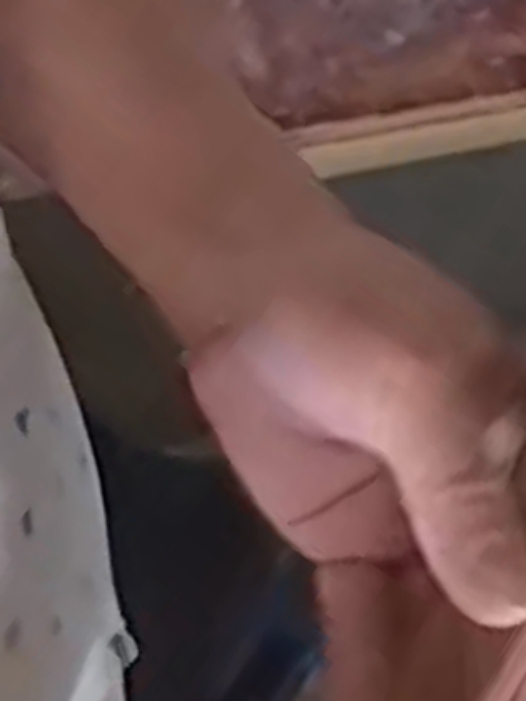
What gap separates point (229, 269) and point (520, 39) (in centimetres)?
42.0

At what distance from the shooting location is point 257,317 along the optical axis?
320mm

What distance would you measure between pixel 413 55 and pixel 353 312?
0.431 m

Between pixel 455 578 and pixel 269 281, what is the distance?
0.092 metres

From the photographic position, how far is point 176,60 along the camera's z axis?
0.368 metres

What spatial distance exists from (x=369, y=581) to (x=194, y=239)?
10.5 cm

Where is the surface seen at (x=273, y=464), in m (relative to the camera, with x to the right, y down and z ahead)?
(0.003, 0.030, 0.335)

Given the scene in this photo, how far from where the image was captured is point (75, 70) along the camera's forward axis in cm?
36.6

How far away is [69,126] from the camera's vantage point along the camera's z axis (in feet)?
1.208

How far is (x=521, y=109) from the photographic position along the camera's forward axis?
68.9cm

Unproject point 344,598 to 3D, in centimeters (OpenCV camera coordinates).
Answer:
(2.2, 6.6, 33.6)

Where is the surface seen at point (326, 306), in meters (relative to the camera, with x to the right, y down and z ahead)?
(0.016, -0.011, 0.308)

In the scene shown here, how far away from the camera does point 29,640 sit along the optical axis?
13.59 inches

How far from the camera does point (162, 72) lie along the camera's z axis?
1.200 feet

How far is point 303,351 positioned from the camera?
310mm

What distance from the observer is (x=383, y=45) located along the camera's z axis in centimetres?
70.6
